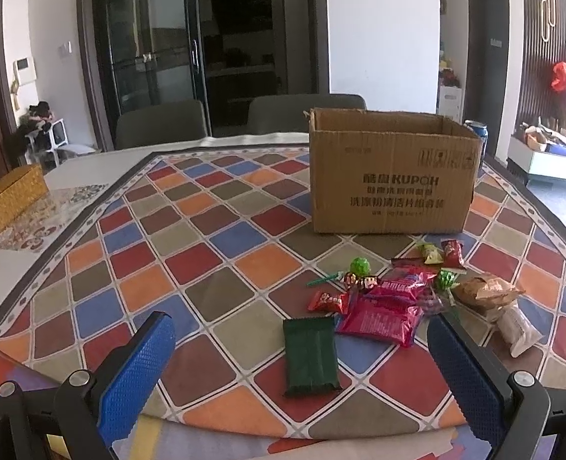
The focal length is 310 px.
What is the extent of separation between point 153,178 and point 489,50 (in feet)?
11.926

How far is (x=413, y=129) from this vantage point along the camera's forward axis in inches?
18.20

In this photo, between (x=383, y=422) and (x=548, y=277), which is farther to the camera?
(x=548, y=277)

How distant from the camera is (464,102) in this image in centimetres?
300.7

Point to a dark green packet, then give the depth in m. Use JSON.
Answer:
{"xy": [310, 355], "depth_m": 0.267}

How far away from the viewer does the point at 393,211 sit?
1.306 ft

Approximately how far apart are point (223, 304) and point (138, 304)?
0.372ft

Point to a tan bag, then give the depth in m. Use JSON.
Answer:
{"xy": [487, 290], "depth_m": 0.254}

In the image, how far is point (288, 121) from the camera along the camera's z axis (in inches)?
35.53

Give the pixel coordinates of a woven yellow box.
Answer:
(7, 200)

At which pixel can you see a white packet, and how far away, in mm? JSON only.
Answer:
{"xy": [518, 329], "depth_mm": 231}

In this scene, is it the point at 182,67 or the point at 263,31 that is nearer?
the point at 182,67

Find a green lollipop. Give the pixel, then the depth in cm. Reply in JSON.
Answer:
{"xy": [358, 265], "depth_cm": 34.6}

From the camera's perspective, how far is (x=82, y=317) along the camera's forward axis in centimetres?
32.6

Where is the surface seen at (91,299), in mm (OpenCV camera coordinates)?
(-264, 95, 354)

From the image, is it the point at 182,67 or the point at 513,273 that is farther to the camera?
the point at 182,67

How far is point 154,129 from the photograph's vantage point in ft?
3.309

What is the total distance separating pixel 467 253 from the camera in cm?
37.5

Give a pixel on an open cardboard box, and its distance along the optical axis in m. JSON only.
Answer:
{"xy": [392, 175], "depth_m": 0.369}

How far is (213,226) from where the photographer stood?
482 mm

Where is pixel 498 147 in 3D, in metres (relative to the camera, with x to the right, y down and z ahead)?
(2.097, -0.809, 2.373)

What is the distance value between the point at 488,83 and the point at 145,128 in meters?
3.429

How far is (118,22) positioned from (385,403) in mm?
2243
